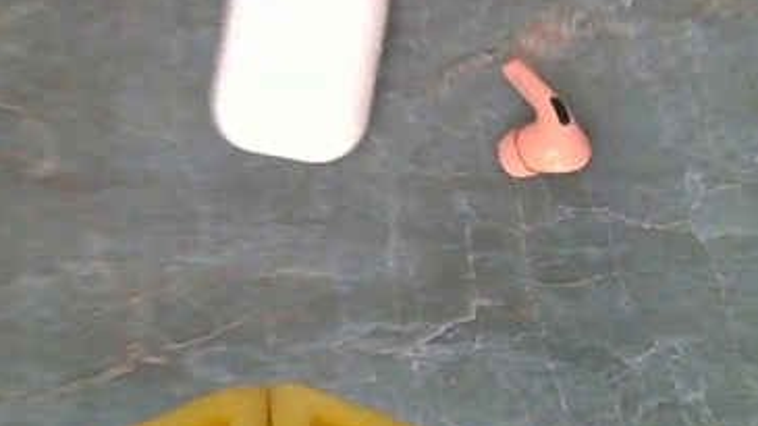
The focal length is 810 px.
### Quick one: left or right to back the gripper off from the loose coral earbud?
left

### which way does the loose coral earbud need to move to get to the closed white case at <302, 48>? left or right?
left

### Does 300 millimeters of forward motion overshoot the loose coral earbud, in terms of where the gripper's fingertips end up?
yes

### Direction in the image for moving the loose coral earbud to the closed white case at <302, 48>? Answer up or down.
up

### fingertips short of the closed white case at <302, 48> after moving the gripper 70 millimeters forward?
yes

